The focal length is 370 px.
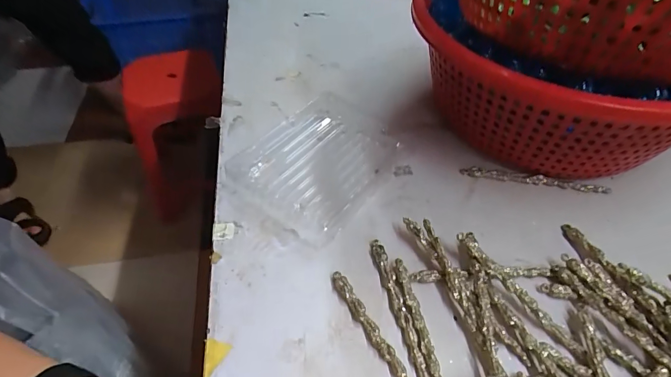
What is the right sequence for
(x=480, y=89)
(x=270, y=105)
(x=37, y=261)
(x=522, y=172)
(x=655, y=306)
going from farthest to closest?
(x=37, y=261)
(x=270, y=105)
(x=522, y=172)
(x=480, y=89)
(x=655, y=306)

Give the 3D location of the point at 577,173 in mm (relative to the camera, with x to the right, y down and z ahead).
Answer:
(259, -16, 400)

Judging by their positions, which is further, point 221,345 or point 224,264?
point 224,264

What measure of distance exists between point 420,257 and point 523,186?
0.15 meters

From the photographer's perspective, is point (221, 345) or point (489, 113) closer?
point (221, 345)

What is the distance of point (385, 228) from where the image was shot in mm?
381

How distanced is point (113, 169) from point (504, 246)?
1315 millimetres

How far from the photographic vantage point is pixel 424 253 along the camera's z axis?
35.4cm

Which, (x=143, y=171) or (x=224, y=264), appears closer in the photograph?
(x=224, y=264)

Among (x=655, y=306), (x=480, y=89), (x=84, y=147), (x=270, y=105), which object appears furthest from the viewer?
(x=84, y=147)

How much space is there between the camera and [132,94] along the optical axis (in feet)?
3.39

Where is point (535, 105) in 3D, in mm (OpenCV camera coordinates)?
(181, -75, 337)

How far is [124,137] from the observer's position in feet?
4.57

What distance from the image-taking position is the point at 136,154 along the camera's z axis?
1313mm

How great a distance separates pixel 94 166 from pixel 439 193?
1274 millimetres

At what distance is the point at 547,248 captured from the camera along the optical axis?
36.9cm

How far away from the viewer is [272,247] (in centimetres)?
36.7

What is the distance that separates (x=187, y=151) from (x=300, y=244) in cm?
102.6

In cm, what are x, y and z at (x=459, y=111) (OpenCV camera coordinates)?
(14.1, -8.8, 42.3)

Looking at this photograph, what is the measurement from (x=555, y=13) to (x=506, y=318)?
0.25 m

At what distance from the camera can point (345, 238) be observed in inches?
14.60

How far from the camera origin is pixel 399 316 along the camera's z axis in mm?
316

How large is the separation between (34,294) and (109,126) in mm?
963
